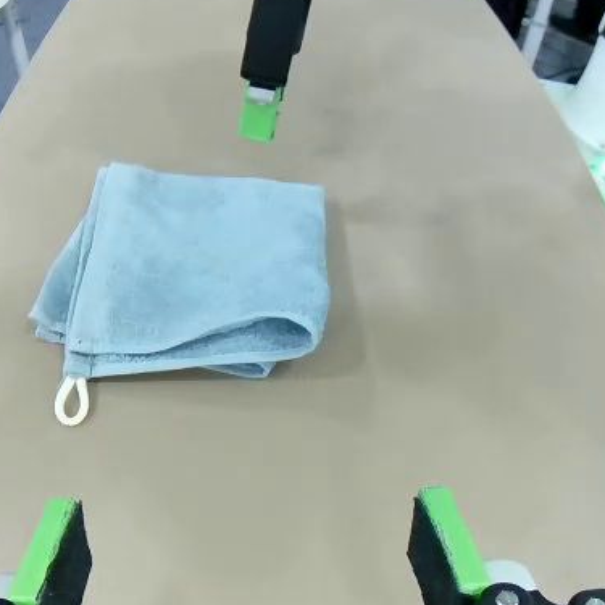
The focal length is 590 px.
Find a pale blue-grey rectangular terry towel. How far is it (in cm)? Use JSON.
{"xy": [183, 271], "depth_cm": 41.7}
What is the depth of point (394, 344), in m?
0.385
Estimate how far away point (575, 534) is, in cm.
31.1
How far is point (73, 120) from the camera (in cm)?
52.7
